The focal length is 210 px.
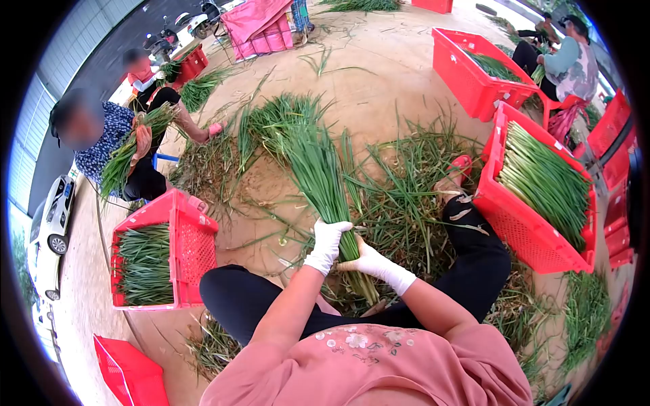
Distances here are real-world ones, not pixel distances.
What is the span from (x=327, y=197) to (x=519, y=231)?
2.100 feet

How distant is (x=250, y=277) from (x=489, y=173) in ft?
2.194

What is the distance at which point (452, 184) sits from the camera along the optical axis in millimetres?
643

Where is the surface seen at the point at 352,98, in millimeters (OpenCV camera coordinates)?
(141, -557, 1022)

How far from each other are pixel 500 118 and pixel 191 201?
1.357m

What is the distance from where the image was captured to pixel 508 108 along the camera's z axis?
49.2 cm

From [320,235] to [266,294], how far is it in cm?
20.6

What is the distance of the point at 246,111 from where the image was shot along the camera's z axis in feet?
3.744

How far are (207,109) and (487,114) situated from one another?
1.828 meters

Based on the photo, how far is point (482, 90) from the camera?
2.097 ft

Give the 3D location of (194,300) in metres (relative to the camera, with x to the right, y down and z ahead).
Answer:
(-0.422, 0.319, 0.517)

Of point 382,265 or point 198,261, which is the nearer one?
point 382,265

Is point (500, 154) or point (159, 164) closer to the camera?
point (500, 154)

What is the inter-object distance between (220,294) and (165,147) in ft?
4.631

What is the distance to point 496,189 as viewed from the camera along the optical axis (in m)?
0.416

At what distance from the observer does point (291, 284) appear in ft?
1.282

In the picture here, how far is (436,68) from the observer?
96.8cm

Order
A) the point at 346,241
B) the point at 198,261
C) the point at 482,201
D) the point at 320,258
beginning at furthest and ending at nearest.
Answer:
1. the point at 198,261
2. the point at 482,201
3. the point at 346,241
4. the point at 320,258

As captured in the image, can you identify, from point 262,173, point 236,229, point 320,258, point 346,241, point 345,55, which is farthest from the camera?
point 345,55

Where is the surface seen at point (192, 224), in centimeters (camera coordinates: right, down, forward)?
(-52.8, 8.9, 69.7)

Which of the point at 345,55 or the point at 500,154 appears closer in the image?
the point at 500,154

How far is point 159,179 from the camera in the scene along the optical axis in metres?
0.672

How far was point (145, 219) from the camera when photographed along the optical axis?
63.5cm
